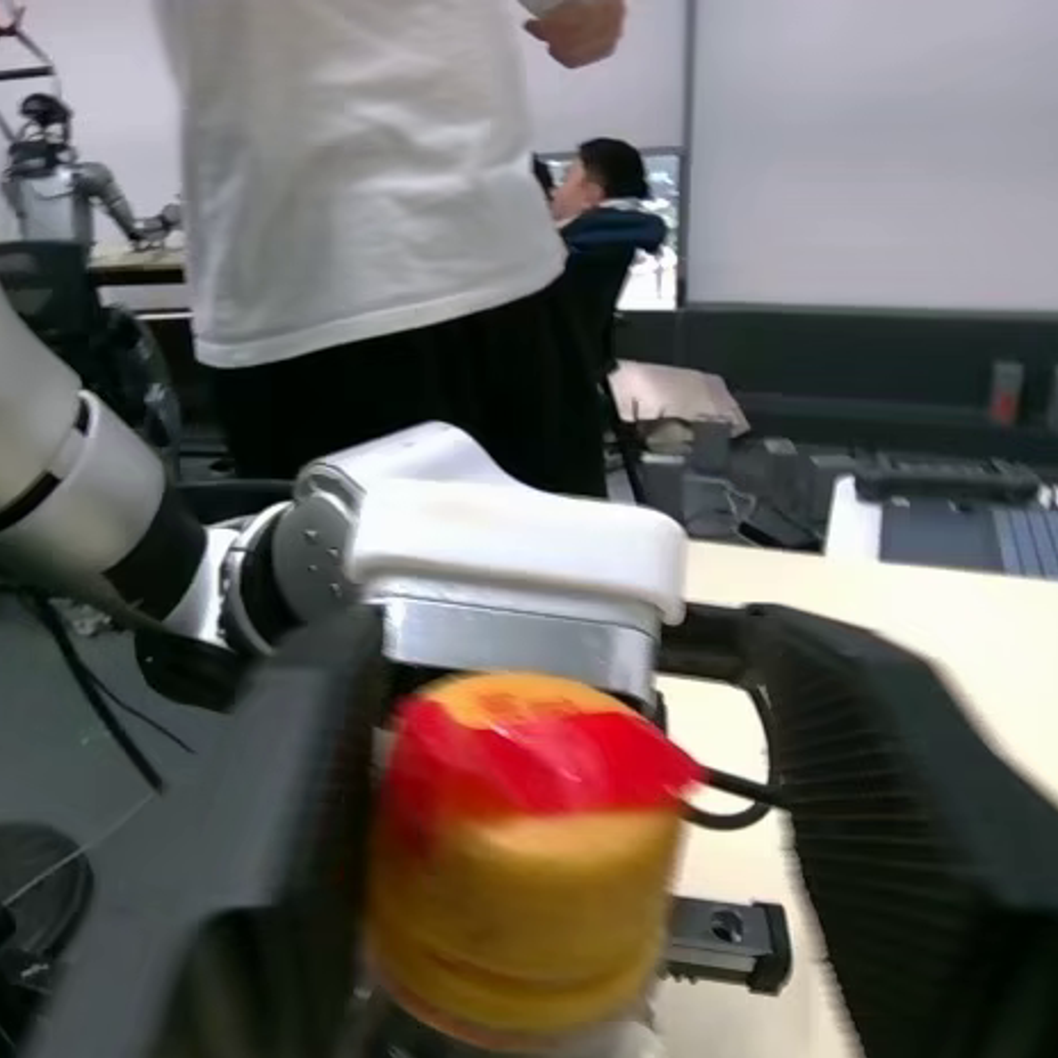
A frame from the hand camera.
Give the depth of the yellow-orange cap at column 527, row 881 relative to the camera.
About 2.9 in.
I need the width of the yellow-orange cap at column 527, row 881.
I'd put it at 1.1 in.
